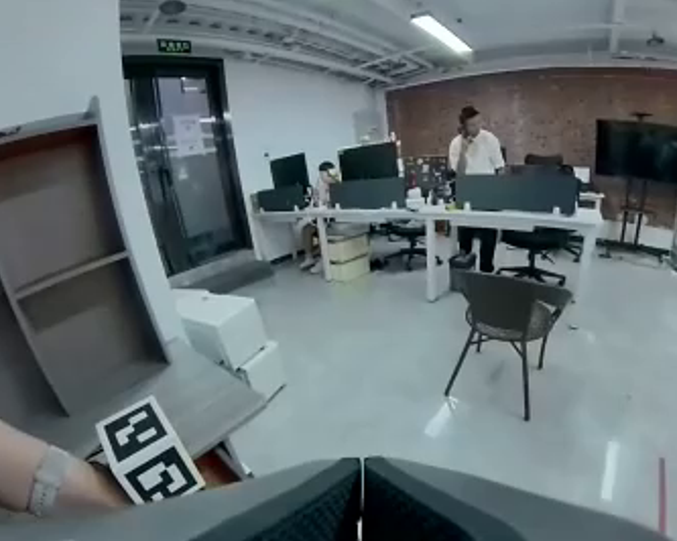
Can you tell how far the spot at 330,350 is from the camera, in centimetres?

201.7 cm

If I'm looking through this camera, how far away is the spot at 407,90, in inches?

198.8 in

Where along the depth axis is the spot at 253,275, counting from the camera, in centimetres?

378.1 cm

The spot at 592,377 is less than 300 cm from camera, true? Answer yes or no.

yes

